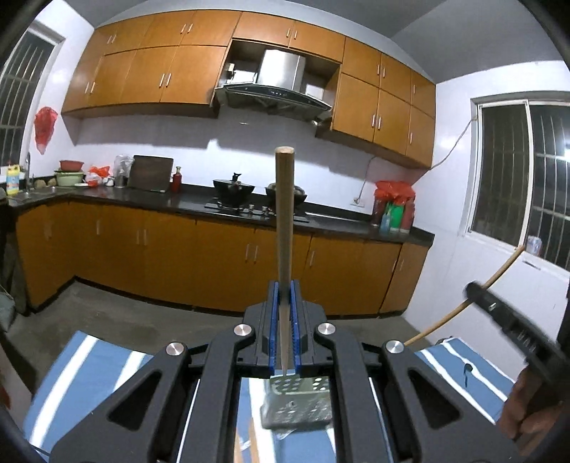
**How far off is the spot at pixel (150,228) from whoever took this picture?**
about 125 centimetres

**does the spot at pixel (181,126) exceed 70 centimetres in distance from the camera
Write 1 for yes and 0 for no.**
1

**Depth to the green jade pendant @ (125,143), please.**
I don't see any green jade pendant in this image.

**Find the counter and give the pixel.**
(211,213)

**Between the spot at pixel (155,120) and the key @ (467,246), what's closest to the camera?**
This image doesn't seem to have a key in it.

